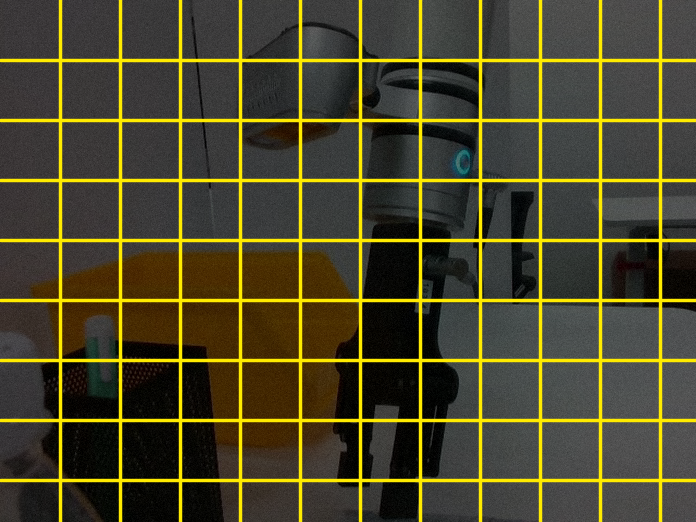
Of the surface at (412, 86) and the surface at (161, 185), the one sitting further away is the surface at (161, 185).
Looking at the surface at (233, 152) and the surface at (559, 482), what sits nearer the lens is the surface at (559, 482).
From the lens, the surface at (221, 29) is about 86 cm away.
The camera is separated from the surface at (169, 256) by 60 cm.
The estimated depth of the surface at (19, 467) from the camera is 13 cm.
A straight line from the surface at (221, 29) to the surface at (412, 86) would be 62 cm long.
